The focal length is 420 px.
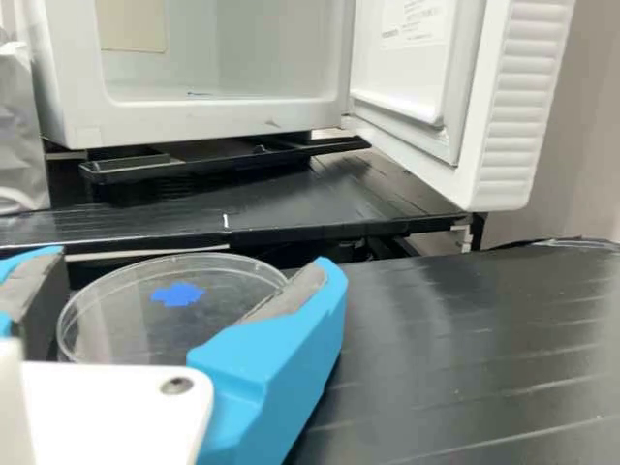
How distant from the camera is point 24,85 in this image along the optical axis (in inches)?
11.65

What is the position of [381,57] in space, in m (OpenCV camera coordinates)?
(0.062, -0.162, 0.393)

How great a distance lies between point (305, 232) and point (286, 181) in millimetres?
122

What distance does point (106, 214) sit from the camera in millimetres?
320

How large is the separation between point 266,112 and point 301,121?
0.051m

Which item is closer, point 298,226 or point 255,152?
point 298,226

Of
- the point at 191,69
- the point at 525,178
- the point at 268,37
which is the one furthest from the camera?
the point at 191,69

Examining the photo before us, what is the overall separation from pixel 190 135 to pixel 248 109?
7.0cm

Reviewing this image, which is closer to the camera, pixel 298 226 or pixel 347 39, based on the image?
pixel 298 226

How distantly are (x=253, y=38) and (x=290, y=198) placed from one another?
1.122 feet

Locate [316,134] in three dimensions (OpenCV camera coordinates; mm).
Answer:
(3, -123, 527)

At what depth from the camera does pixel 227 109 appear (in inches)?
16.47

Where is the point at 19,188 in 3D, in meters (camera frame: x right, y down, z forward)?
(-0.218, -0.033, 0.317)

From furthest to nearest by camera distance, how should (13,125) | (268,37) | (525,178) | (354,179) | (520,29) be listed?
(268,37) → (354,179) → (13,125) → (525,178) → (520,29)

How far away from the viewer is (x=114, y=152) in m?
0.384

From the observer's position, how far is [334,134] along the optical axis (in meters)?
0.535

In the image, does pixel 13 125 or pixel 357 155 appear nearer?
pixel 13 125

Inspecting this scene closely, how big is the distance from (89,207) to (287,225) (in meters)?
0.158

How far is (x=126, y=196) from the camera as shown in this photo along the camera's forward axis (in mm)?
361

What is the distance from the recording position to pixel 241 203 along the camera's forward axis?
348mm

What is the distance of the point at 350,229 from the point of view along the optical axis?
1.024 ft

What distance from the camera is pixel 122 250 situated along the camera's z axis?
0.280 metres

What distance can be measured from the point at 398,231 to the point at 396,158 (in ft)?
0.247
